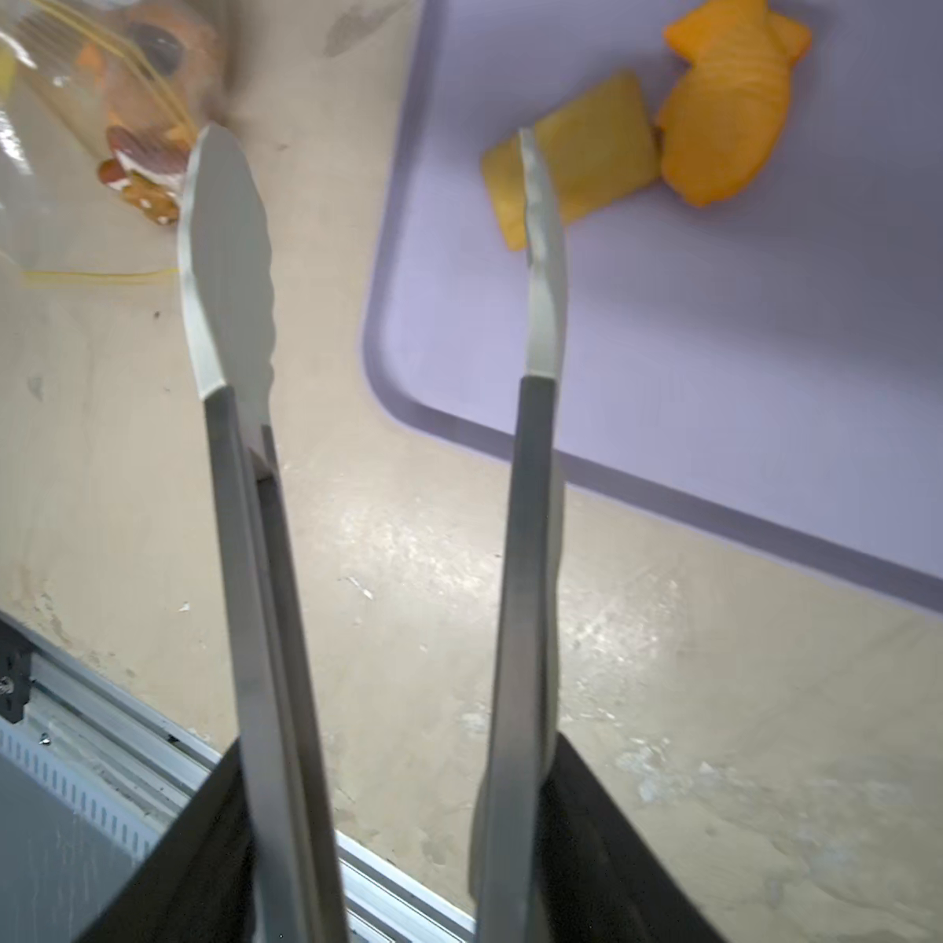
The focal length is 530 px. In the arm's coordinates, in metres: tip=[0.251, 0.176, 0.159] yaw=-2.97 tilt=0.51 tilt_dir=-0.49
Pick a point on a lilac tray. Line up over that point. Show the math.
Lilac tray: pixel (862, 381)
Where the gripper would land: (405, 770)
Error right in the picture ≈ 0.102 m
Error up in the picture ≈ 0.065 m
Picture right, in the arm's axes = (cos(yaw), sin(yaw)) = (cos(-2.97), sin(-2.97)) = (-0.985, -0.171)
Picture up, in the arm's axes = (-sin(yaw), cos(yaw)) = (0.171, -0.985)
Move = error right × picture right + error up × picture up = 0.102 × (-0.985, -0.171) + 0.065 × (0.171, -0.985) = (-0.089, -0.081) m
New position = tip + move = (0.251, 0.176) + (-0.089, -0.081) = (0.162, 0.095) m
Distance to move = √((-0.089)² + (-0.081)²) = 0.120 m
Lined up before moving (within 0.02 m)? 0.120 ≥ 0.02, so no
